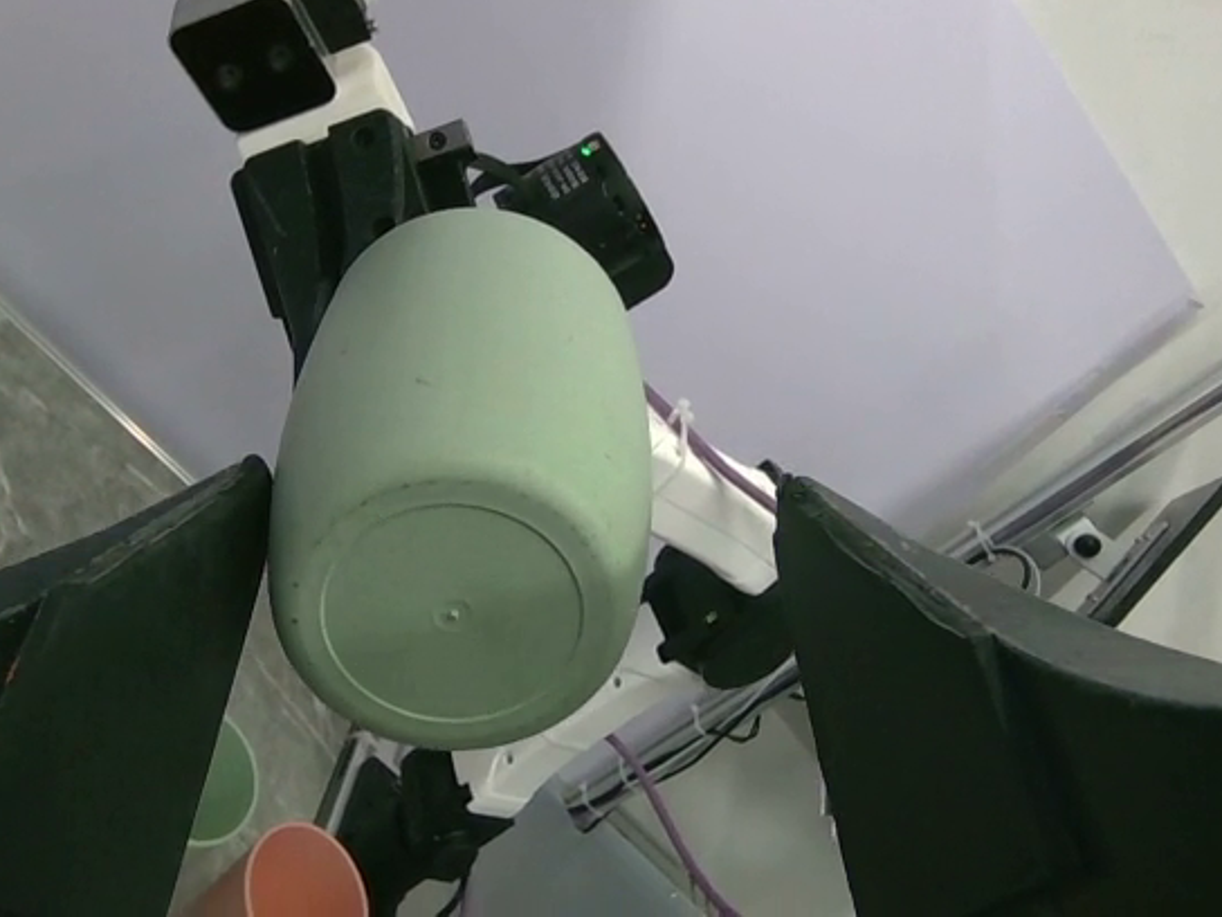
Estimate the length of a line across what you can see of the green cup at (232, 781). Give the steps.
Actual span ≈ 5.9 cm
Edge pixels: (215, 843), (245, 740)
Span in the image = √((245 - 215)² + (843 - 740)²) = 107 px
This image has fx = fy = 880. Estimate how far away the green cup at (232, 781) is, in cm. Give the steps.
Distance = focal length × actual span / span in the image = 880 × 5.9 / 107 = 48.5 cm
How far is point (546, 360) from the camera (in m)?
0.139
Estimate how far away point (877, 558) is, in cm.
10.3
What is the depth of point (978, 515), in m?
0.920
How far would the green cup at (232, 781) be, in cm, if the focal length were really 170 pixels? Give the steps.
Distance = focal length × actual span / span in the image = 170 × 5.9 / 107 = 9.4 cm
